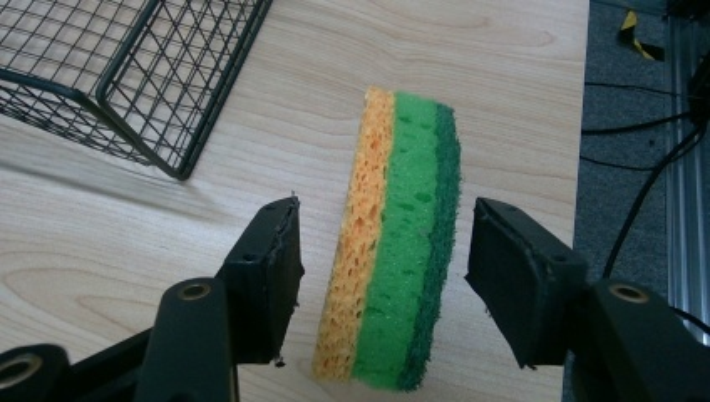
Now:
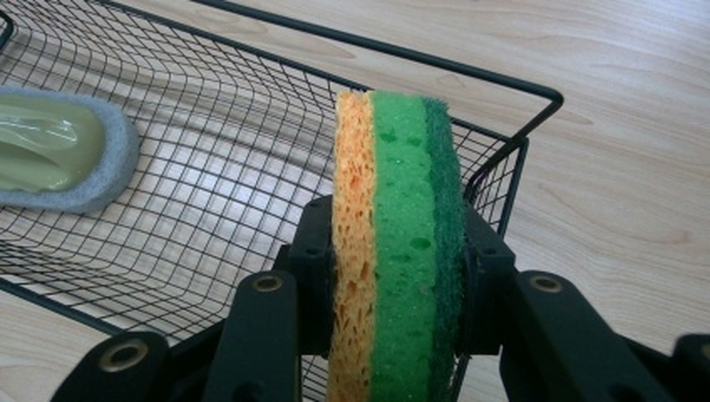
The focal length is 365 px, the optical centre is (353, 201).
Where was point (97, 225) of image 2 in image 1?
out of view
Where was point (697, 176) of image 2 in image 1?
out of view
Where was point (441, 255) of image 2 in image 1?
on the gripper
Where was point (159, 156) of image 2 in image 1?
out of view
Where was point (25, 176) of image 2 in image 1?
out of view
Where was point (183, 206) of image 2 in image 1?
out of view
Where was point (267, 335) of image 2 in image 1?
on the gripper
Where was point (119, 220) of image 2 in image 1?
out of view
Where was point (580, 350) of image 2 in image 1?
on the gripper
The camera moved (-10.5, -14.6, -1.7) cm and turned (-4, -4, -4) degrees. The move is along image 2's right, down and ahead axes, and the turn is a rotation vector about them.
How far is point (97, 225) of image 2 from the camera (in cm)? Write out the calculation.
In image 1: out of view, so can't triangulate
Depth ≈ 24.0 cm
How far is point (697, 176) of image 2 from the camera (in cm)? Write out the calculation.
In image 1: out of view, so can't triangulate
Depth ≈ 24.2 cm
